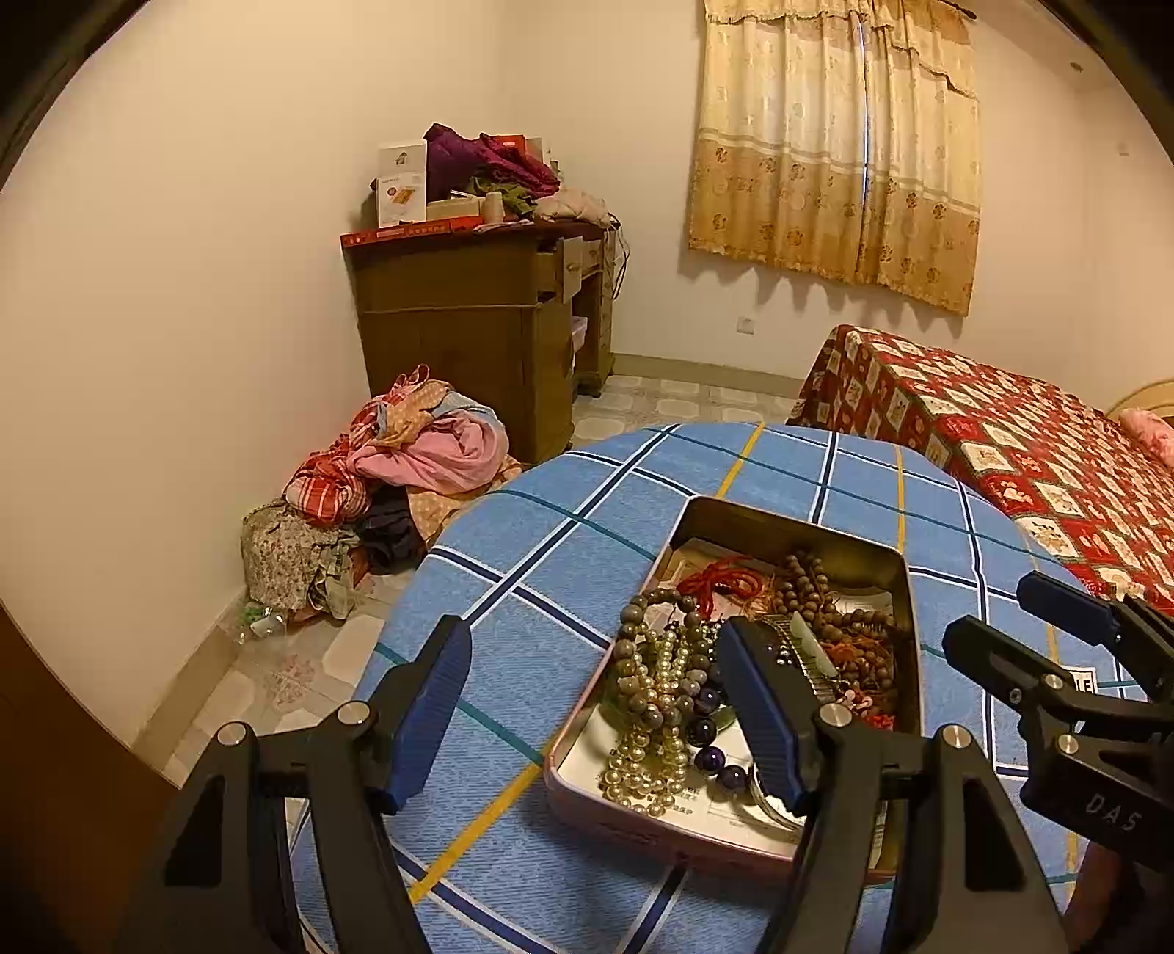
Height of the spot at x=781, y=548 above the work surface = 0.017 m
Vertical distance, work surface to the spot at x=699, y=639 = 0.024 m
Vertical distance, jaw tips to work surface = 0.087 m
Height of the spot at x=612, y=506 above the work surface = 0.000 m
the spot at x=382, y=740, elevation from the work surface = 0.119 m
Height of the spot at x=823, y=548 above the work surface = 0.026 m
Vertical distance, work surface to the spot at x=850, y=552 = 0.030 m
